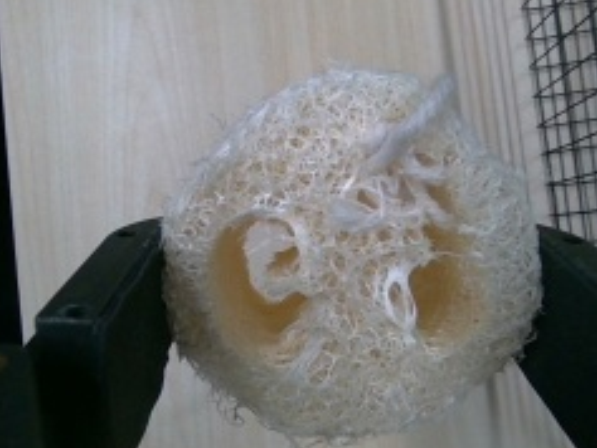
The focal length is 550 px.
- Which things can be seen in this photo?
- A loofah, two dark gripper fingers, a pale wooden surface and some black wire mesh are in view.
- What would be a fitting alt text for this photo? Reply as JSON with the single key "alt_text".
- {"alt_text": "A cream-coloured loofah between two dark gripper fingers above a pale wooden surface"}
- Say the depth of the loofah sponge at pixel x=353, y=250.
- 8.0 cm
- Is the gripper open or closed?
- The gripper's fingers are open, spread apart with one on either side of the item between them.
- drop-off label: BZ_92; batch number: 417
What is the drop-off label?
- BZ_92
